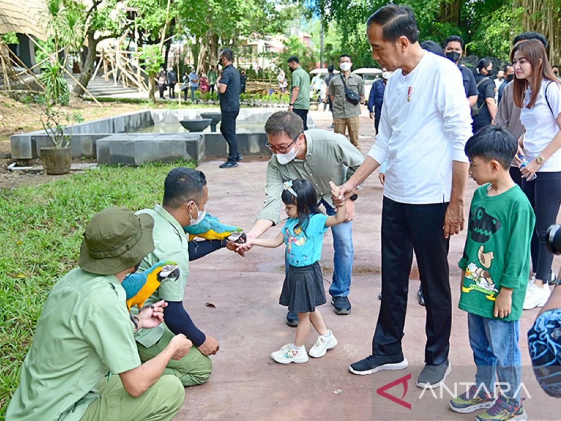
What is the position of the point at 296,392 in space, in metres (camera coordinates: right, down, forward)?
(0.08, 0.97, 3.16)

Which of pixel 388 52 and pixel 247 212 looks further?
pixel 247 212

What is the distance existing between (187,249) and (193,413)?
837 millimetres

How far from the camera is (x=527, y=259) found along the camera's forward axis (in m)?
2.69

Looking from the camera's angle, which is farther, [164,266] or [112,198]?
[112,198]

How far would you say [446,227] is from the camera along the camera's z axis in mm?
2954

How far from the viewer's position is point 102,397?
2406mm

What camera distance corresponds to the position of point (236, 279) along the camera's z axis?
490cm

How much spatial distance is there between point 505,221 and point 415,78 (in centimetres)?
82

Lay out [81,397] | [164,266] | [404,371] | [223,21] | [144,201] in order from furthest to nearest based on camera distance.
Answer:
[223,21] → [144,201] → [404,371] → [164,266] → [81,397]

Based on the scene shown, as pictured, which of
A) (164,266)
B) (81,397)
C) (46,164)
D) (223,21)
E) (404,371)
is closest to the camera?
(81,397)

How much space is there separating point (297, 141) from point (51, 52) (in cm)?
2023

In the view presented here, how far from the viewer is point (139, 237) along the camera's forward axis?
2.35m

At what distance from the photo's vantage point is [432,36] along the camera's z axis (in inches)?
1107

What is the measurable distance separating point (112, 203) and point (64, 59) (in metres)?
6.45

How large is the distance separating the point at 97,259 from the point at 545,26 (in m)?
18.3

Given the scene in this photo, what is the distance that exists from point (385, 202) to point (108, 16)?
20.2m

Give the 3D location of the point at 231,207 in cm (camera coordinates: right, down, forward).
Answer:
(-61, -4, 728)

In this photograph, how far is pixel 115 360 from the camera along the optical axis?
7.15 ft

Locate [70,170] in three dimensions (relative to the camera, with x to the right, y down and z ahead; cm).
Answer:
(-344, -65, 967)

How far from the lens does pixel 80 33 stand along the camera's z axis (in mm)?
18338

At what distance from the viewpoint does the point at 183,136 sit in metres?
10.4

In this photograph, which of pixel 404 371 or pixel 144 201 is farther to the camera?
pixel 144 201
